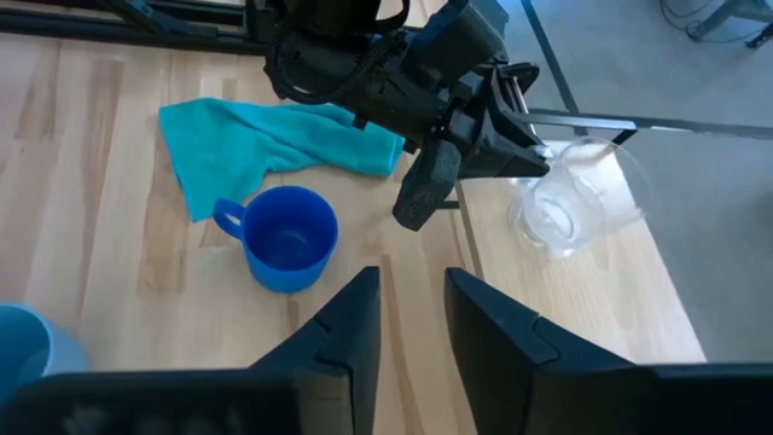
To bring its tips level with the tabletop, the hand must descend 0.32 m.
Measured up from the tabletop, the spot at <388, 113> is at 0.22 m.
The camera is 0.42 m above the tabletop.
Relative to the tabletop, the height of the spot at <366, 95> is 0.23 m.
